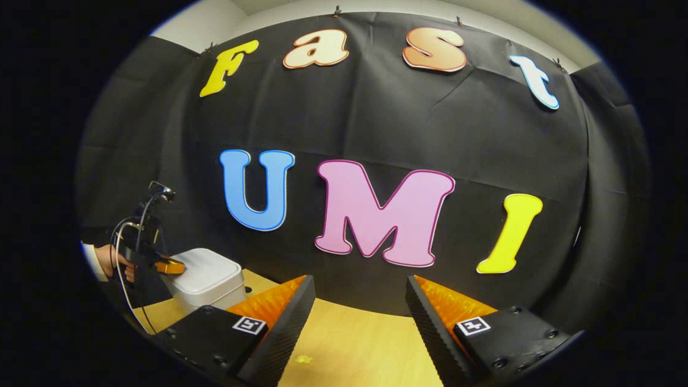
### If you measured straight from the black cloth wall @ x=481, y=153 to the surface at x=480, y=289 with a ruler, what would you get in cm?
about 49.2 centimetres

### If you measured straight from the surface at x=442, y=280 to the bin @ x=206, y=281 with a ruler, what would you get in cm?
about 62.9 centimetres

### If you measured straight from the surface at x=211, y=140 to the surface at x=426, y=112 with a ruler, what would you get in cm?
about 76.8 centimetres

